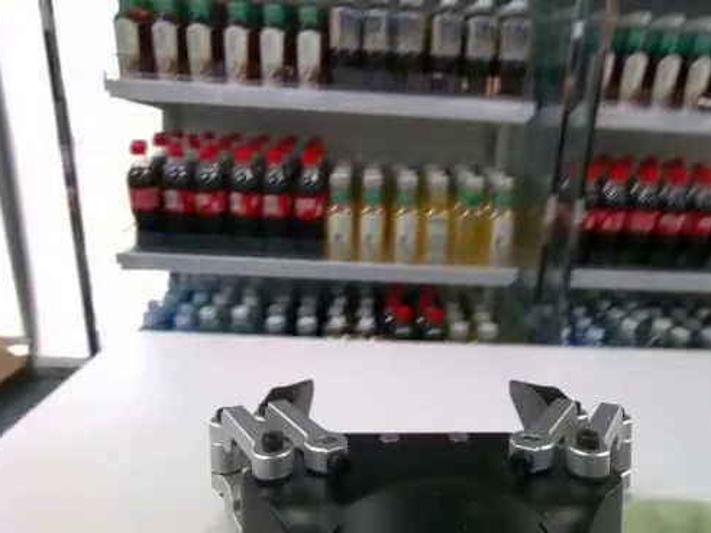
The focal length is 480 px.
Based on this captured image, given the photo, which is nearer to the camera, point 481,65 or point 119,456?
point 119,456

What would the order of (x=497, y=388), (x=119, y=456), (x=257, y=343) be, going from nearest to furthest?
1. (x=119, y=456)
2. (x=497, y=388)
3. (x=257, y=343)

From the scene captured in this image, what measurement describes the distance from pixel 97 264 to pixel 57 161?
1.224 ft

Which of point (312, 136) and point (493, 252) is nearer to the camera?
point (493, 252)

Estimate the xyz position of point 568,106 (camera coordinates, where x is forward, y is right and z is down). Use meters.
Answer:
(0.880, 0.407, -0.305)

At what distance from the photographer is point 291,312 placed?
4.029 ft

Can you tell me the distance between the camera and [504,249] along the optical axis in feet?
3.518

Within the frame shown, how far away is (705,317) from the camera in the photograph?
3.957 feet

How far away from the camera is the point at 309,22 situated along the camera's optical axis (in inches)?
38.75

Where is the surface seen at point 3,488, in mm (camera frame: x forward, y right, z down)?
(338, -239, 151)

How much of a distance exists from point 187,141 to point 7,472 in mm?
943

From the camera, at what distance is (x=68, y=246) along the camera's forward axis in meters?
1.794

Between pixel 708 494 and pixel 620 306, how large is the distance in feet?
3.314

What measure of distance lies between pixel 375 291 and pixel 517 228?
425mm

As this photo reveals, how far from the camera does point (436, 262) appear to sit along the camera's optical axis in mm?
1089

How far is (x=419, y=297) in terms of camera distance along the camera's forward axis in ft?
3.979

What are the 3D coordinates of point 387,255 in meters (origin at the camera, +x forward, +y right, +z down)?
(1.096, 0.075, -0.025)

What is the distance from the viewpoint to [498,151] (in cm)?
133.3

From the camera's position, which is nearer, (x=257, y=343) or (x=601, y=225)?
(x=257, y=343)

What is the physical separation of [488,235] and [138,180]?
778mm

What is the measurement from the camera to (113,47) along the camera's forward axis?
103.0 centimetres

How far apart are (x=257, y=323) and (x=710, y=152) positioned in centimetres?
138.6

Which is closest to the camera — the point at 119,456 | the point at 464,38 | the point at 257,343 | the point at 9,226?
the point at 119,456
